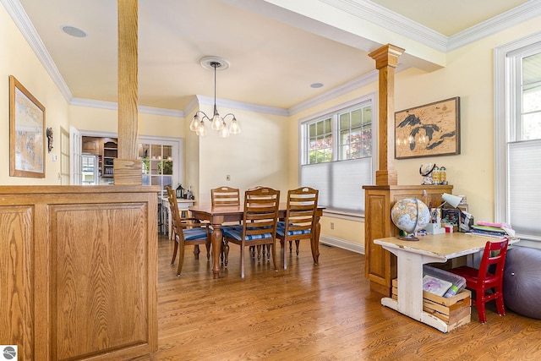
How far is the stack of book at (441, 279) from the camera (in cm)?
224.0
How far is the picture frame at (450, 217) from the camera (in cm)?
286.9
